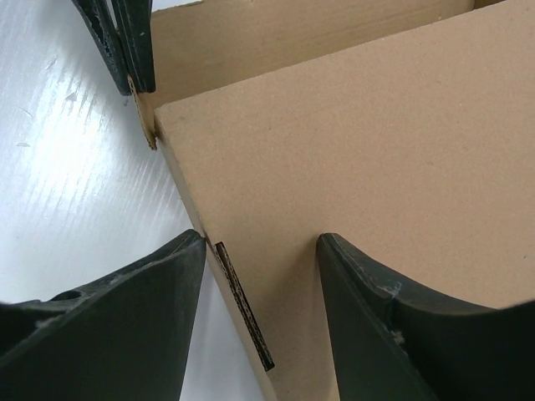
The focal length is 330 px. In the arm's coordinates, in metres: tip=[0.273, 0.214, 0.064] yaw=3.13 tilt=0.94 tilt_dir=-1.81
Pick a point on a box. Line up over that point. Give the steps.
Box: pixel (307, 120)
Where the gripper would land: (259, 239)
Gap right in the picture ~ 0.019 m
Gap up in the picture ~ 0.054 m
Picture right, in the arm's axes = (cos(yaw), sin(yaw)) = (cos(3.13), sin(3.13)) = (-1.000, 0.012)
Picture up, in the arm's axes = (-sin(yaw), cos(yaw)) = (-0.012, -1.000)
Move = gap right * picture right + gap up * picture up = 0.019 * (-1.000, 0.012) + 0.054 * (-0.012, -1.000) = (-0.020, -0.054) m
Target = tip + move = (0.273, 0.214) + (-0.020, -0.054) = (0.253, 0.160) m
Length of the move = sqrt((-0.020)**2 + (-0.054)**2) = 0.058 m
Lined up before the move (within 0.02 m)? 0.058 >= 0.02, so no
